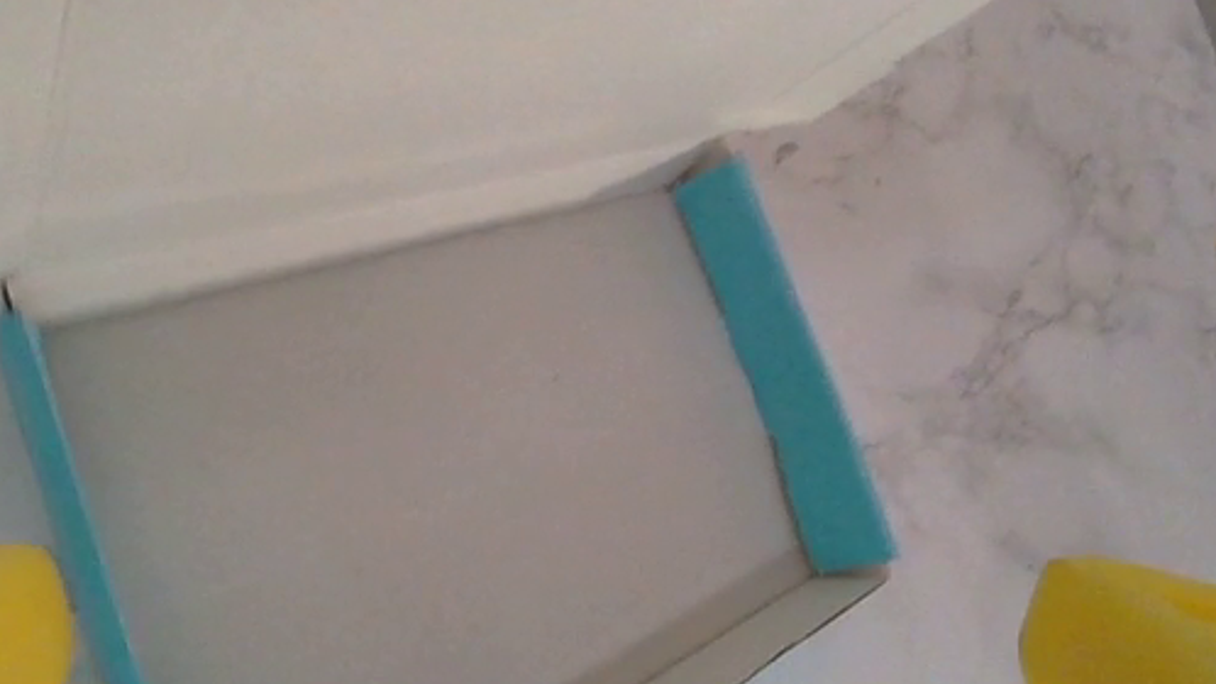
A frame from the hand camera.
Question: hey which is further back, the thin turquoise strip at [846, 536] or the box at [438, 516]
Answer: the thin turquoise strip

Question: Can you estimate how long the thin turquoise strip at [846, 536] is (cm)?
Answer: 12.6cm

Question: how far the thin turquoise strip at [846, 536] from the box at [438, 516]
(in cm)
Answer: 12.8cm

